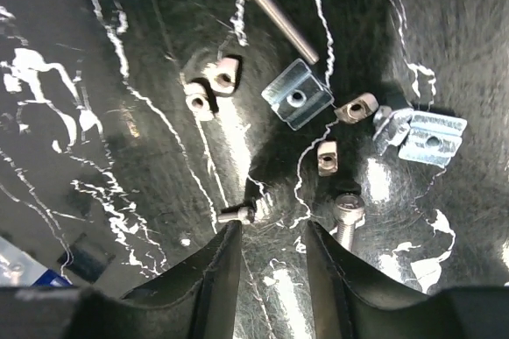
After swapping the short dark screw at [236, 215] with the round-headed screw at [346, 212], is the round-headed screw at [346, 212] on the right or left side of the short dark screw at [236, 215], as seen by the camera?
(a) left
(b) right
a
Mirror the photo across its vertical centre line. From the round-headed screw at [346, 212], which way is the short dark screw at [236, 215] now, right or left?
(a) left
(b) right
b
